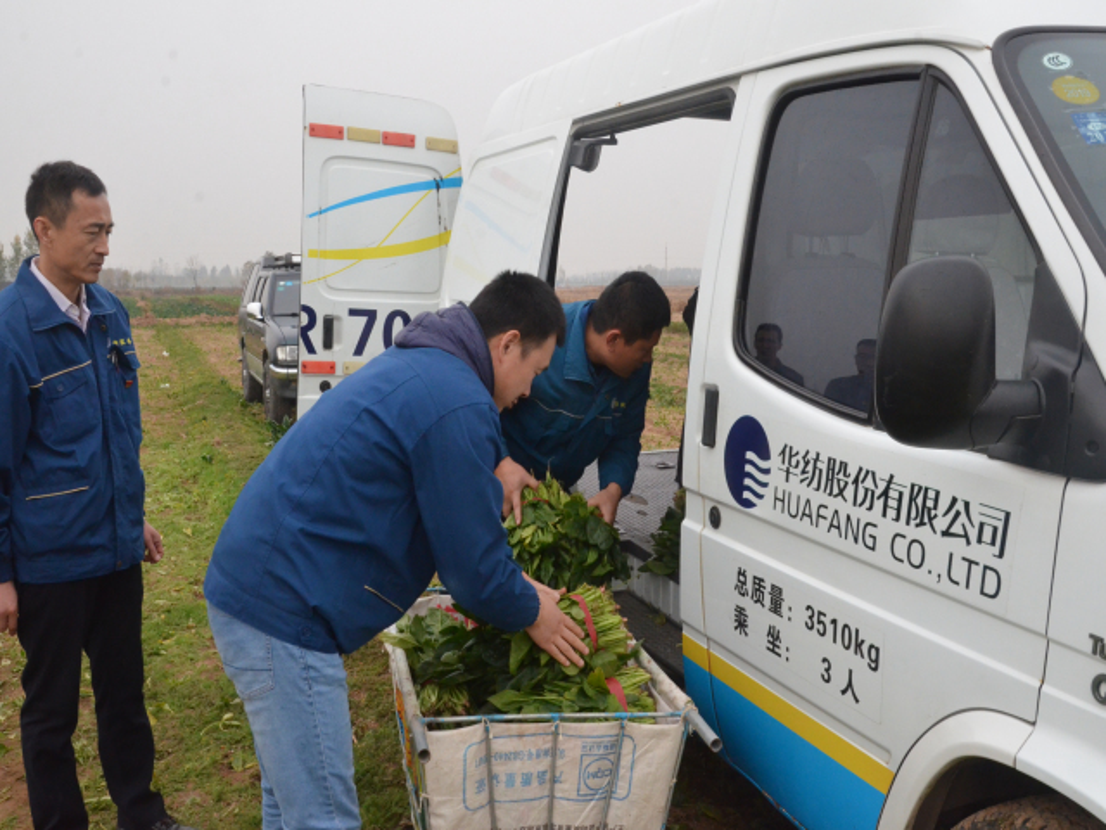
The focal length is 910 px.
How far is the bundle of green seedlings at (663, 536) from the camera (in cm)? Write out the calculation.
Edges: (684, 489), (658, 575)
Real size ≈ 37.5 cm
Size in the image = √((684 − 658)² + (575 − 489)²) = 90 px
Depth = focal length × real size / size in the image = 910 × 37.5 / 90 = 379.2 cm
